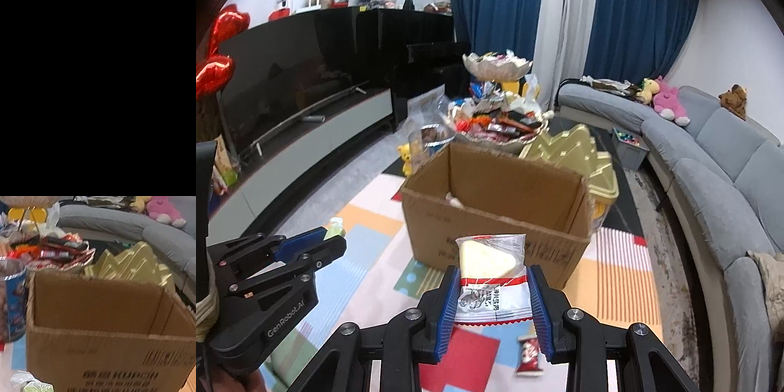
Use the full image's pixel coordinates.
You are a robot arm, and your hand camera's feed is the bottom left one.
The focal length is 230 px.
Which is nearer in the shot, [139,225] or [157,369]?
[157,369]

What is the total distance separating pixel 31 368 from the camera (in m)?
0.237

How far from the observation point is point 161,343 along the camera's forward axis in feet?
0.817

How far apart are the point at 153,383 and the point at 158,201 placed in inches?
96.31

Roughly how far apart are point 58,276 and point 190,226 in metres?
2.213

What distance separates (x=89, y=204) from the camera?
205.5cm

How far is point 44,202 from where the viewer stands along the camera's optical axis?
1.805 feet

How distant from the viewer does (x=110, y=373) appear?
26.1 centimetres

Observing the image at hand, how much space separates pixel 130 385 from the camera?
281 millimetres

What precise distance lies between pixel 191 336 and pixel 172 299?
79 mm

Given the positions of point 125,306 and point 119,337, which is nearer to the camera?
point 119,337

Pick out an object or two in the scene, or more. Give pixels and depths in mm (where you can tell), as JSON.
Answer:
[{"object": "nut jar", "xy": [0, 299], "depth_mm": 350}, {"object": "heaped tiered snack stand", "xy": [39, 243]}, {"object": "cardboard box", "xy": [112, 349], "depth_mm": 241}]

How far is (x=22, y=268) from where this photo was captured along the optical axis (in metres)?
0.396

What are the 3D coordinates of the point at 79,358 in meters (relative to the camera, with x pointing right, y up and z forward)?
(-0.019, -0.071, 0.240)

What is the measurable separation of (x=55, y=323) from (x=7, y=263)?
151mm

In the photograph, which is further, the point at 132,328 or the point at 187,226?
the point at 187,226

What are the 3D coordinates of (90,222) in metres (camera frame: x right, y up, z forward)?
(-0.042, 0.619, 1.881)

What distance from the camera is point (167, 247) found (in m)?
1.590
